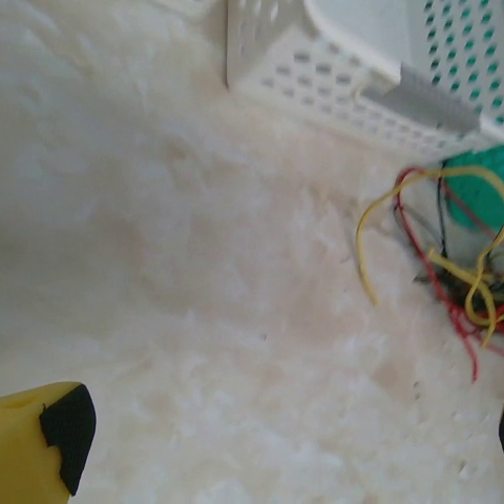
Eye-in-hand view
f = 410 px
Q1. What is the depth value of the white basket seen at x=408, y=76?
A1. 8.4 in.

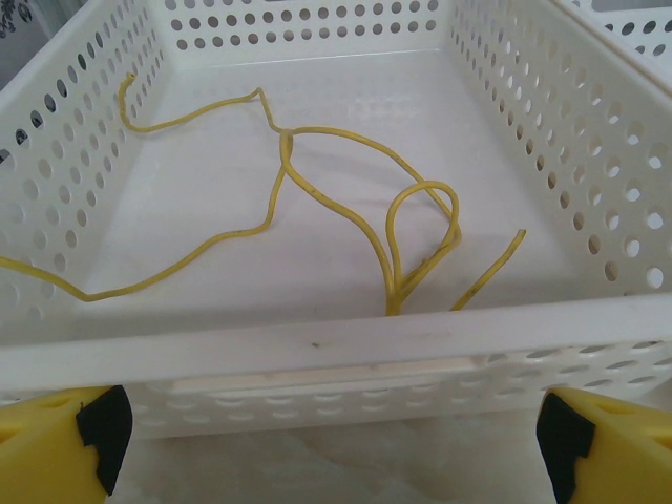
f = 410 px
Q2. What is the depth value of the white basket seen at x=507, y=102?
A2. 9.7 in.

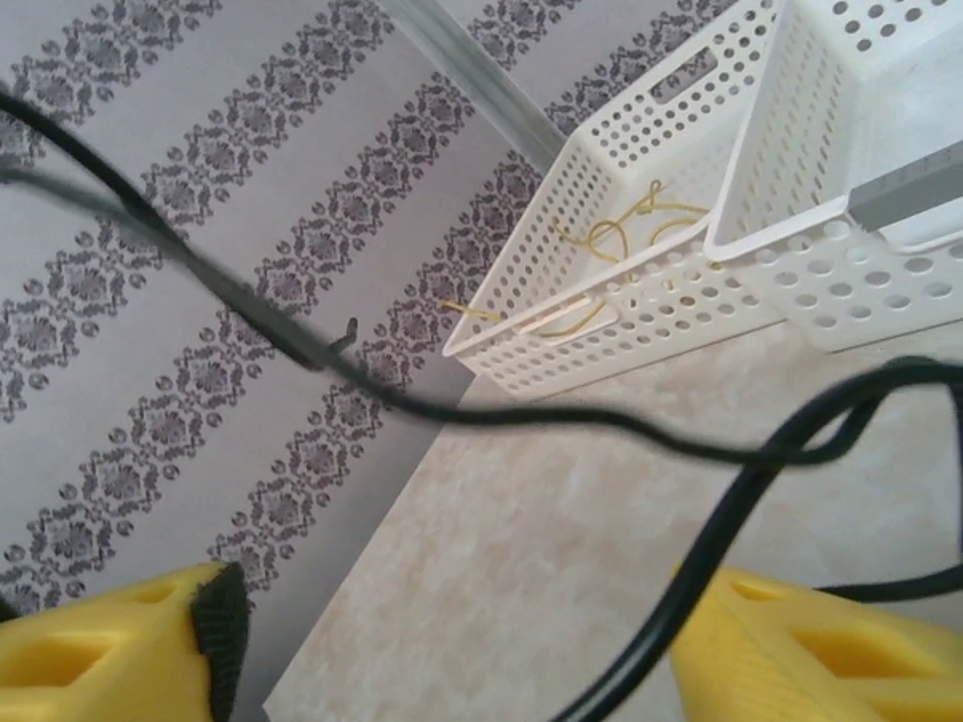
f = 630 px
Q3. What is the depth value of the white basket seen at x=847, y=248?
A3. 9.5 in.

